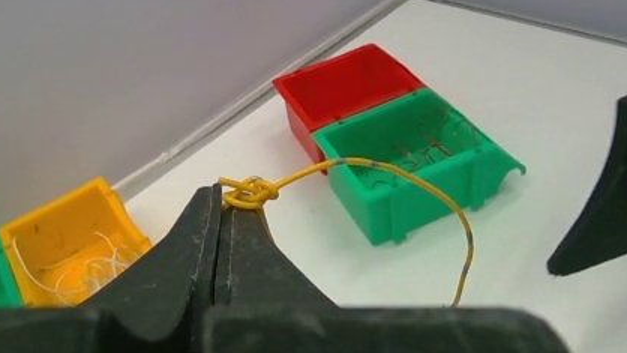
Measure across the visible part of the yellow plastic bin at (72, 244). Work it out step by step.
True size ≈ 11.8 cm
Edges: (15, 277), (130, 219)
Size in the image = √((130 − 15)² + (277 − 219)²) = 129 px
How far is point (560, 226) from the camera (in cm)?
56.1
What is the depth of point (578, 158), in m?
0.624
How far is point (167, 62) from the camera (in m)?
0.740
